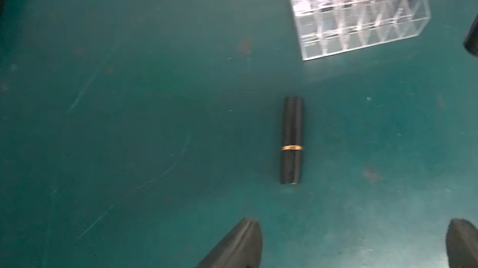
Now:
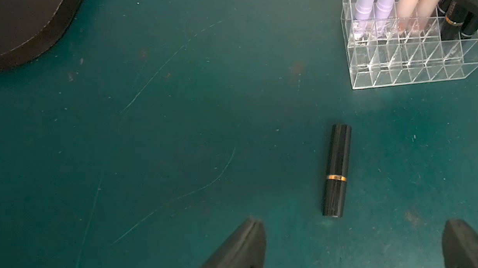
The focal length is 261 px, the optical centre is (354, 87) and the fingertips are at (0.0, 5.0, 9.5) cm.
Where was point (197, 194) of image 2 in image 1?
[156, 182]
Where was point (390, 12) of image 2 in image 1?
out of view
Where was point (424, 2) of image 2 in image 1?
out of view
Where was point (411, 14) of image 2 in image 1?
out of view
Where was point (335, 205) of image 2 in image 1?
[292, 173]
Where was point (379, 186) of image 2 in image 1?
[336, 150]
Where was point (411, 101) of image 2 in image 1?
[364, 65]
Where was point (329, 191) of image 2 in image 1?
[285, 161]
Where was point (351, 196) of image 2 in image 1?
[309, 163]
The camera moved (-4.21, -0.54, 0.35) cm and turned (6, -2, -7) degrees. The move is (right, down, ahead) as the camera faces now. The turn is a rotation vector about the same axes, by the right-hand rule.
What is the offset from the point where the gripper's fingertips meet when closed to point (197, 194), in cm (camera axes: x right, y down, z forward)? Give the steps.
Same point in image 1: (156, 182)
Lens distortion: small
Corrected for the turn = (156, 182) rotated by (-6, 2, 7) degrees = (151, 186)
Parallax in x = 151 − 197 = -46 px
Pixels from centre = 151 − 354 = -203 px
Depth = (focal length × move right − pixels from centre × move ahead) / parallax = (261 × (-4.21) − (-203) × 0.35) / (-46) = (-1098.81 − (-71.05)) / (-46) = -1027.76 / (-46) = 22.3 cm
Right of the camera ≈ -13.4 cm
Down from the camera ≈ 8.6 cm
From the fingertips = (right, down, depth) − fingertips = (-13.4, 8.6, 22.3) − (0.0, 5.0, 9.5) = (-13.4, 3.6, 12.8) cm
Is that point where the fingertips would close? no
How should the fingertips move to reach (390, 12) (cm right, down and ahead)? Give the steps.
Same point in image 1: out of view, so can't triangulate
Depth by eye ≈ 26.7 cm
Right of the camera ≈ 3.6 cm
Down from the camera ≈ -7.2 cm
From the fingertips = (right, down, depth) − fingertips = (3.6, -7.2, 26.7) − (0.0, 5.0, 9.5) = (3.6, -12.2, 17.2) cm
Is that point where the fingertips would close? no
